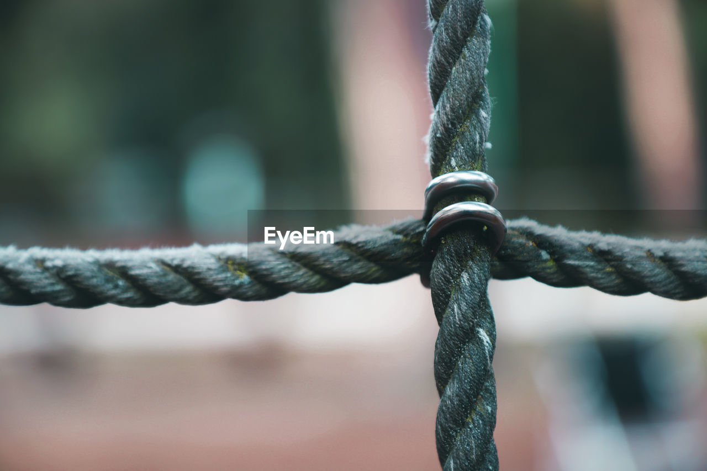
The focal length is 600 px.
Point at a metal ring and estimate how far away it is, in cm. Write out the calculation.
Position in the image: (463, 216)
Edges: (422, 244), (497, 211)
Apparent size = √((497 - 422)² + (244 - 211)²) = 82 px
Actual size ≈ 2.2 cm
Distance = focal length · actual size / apparent size = 600 · 2.2 / 82 = 16.1 cm
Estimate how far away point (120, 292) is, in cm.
18.9
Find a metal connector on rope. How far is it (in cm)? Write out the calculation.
Position in the image: (461, 210)
Edges: (420, 274), (492, 179)
Apparent size = √((492 - 420)² + (274 - 179)²) = 119 px
Actual size ≈ 3.2 cm
Distance = focal length · actual size / apparent size = 600 · 3.2 / 119 = 16.1 cm
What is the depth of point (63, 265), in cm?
18.9
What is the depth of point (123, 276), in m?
0.189
